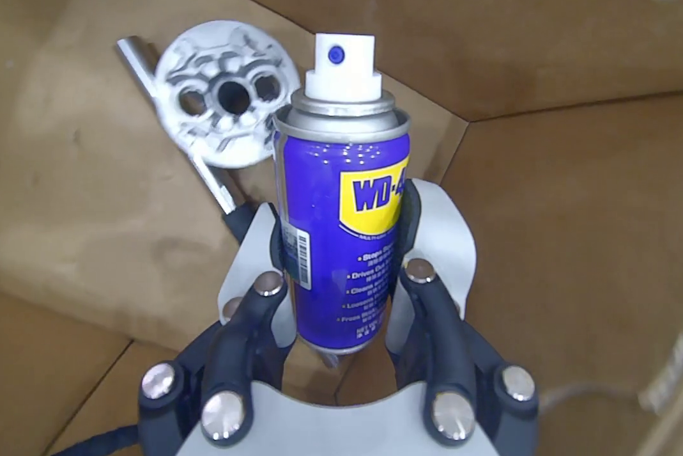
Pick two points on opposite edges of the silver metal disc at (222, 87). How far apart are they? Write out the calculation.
True span: about 6.2 cm
Opposite edges: (195, 154), (249, 24)
Apparent span = sqrt((249 - 195)^2 + (154 - 24)^2) = 141 px
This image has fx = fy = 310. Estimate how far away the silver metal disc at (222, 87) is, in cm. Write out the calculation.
Depth = focal length * true span / apparent span = 310 * 6.2 / 141 = 13.6 cm
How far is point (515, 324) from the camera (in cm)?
11.4
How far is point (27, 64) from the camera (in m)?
0.153
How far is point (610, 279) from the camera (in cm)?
9.0
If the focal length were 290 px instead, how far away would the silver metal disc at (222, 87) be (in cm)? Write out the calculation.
Depth = focal length * true span / apparent span = 290 * 6.2 / 141 = 12.8 cm
